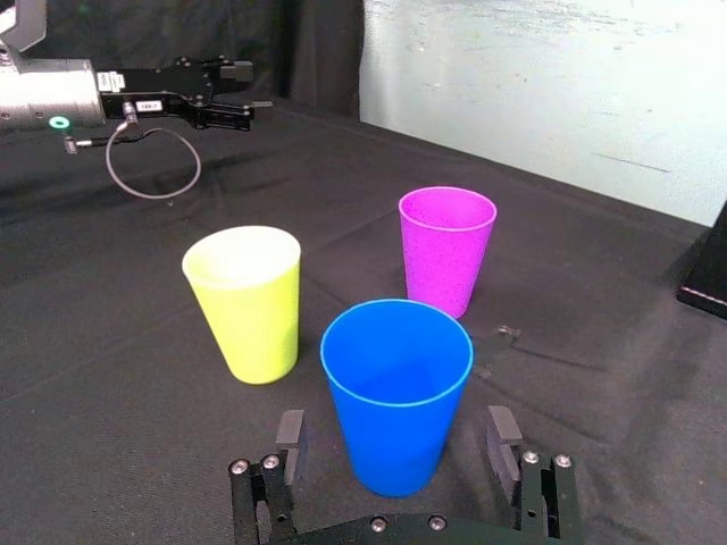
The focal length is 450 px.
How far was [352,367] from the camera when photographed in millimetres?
222

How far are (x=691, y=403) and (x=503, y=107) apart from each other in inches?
27.03

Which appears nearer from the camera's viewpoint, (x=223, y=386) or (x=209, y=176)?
(x=223, y=386)

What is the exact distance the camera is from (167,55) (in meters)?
0.790

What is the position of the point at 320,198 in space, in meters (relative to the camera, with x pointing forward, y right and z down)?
(0.497, -0.052, -0.091)

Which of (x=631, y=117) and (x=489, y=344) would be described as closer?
(x=489, y=344)

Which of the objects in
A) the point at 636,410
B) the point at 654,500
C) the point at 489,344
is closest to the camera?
the point at 654,500

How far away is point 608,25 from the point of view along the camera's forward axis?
64.9 centimetres

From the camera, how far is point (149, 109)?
410 mm

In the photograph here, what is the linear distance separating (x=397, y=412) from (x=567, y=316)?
215 millimetres

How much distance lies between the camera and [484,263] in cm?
38.7

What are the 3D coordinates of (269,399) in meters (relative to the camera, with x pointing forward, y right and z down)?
(0.269, -0.059, 0.072)

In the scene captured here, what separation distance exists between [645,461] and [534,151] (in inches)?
26.92

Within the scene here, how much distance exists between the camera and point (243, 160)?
59.4cm

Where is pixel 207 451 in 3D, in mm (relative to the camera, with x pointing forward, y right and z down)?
(240, -87, 93)

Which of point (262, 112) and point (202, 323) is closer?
point (202, 323)

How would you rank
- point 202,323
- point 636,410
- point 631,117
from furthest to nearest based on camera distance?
point 631,117 > point 202,323 > point 636,410

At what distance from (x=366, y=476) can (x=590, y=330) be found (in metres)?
0.197

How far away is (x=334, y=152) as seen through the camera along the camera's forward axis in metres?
0.616

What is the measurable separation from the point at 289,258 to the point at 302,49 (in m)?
0.808

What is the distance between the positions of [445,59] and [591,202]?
536 mm

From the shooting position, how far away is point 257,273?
0.913ft

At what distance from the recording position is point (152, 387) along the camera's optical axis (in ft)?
0.908
